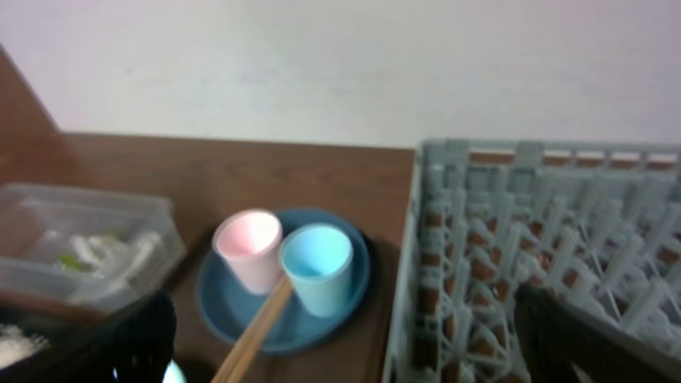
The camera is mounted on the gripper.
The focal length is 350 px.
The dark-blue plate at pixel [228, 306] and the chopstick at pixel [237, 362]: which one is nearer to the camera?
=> chopstick
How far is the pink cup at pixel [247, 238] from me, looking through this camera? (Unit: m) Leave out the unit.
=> 0.427
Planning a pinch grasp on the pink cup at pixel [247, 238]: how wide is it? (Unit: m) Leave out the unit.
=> 0.069
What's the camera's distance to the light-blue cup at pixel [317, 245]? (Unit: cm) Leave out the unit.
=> 39.6
